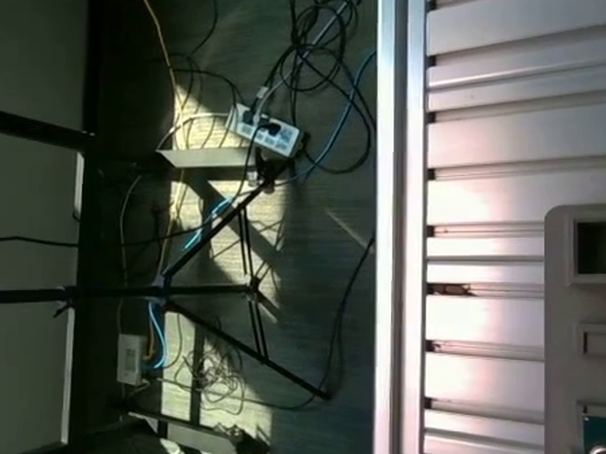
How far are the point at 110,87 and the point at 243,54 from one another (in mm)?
447

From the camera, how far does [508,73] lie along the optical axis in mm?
360

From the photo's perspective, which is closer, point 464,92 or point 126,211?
point 464,92

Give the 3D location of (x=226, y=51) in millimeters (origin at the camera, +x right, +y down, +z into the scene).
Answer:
(-203, -463, 1445)

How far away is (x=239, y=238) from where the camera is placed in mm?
1363

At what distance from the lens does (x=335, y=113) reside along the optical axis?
1.300 metres

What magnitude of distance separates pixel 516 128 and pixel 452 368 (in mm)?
164

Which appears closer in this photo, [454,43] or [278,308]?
[454,43]

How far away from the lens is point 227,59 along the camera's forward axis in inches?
56.83

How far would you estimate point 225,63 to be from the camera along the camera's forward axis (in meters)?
1.444

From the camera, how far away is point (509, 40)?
0.361 m

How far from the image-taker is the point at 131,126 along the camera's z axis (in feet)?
5.100

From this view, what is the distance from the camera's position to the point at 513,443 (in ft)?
1.098

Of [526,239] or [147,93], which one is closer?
[526,239]

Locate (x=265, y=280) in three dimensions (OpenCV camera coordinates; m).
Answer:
(-0.094, 0.133, 1.323)

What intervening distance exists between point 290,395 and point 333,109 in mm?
699

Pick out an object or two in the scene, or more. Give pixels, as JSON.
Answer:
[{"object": "cable-strewn floor", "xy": [243, 247]}]

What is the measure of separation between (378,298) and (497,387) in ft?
0.317
